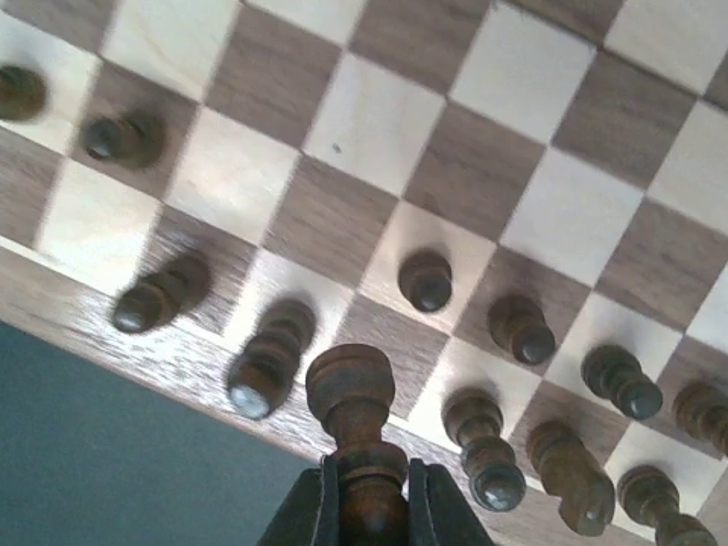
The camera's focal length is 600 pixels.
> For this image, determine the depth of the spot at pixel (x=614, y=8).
6.2 in
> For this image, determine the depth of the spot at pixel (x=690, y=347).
6.8 in
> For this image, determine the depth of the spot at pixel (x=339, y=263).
6.8 in
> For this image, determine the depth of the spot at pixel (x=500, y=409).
7.0 in
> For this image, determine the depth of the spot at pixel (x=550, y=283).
6.8 in
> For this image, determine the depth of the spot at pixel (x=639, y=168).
6.5 in
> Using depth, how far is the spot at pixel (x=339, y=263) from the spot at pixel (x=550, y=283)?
2.4 in
